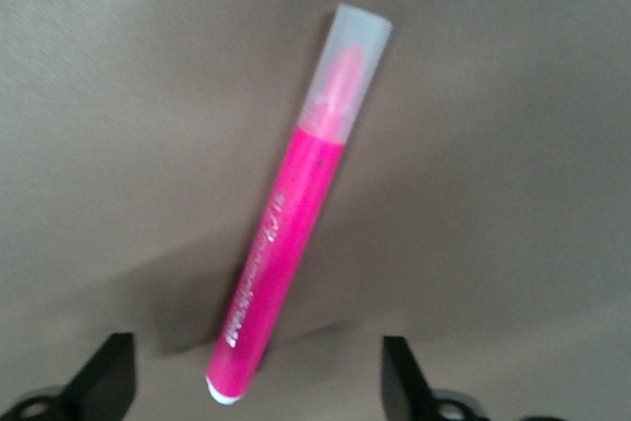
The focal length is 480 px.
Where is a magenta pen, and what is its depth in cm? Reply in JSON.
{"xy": [357, 37], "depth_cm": 13.1}
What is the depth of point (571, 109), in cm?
14.8
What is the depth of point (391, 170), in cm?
15.1
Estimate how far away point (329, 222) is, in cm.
15.5
